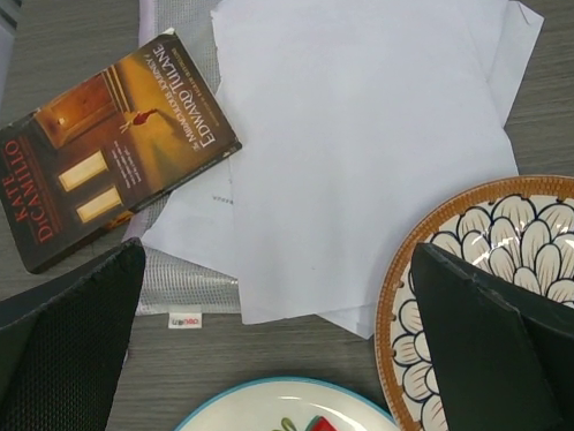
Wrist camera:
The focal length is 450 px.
Which horizontal direction does the fruit plate at <282, 424> take toward the book at <136, 130> in this image, right or left? left
Down or up in the picture: which way must the book at <136, 130> go to end up at the fruit plate at <282, 424>? down
